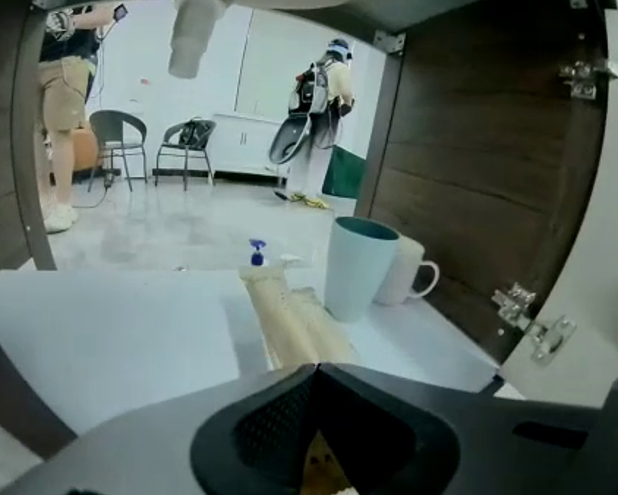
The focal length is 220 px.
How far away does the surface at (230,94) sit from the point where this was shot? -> Maybe 2.4 m.
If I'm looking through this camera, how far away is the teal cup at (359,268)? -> It's roughly 0.2 m from the lens.
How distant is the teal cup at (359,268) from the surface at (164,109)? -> 3.1 m or so.
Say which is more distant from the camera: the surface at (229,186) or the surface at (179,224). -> Probably the surface at (229,186).
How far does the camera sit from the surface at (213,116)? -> Depth: 2.0 m.
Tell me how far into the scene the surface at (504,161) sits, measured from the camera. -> Maybe 0.2 m.
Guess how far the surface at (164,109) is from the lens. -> I'd say 2.1 m.
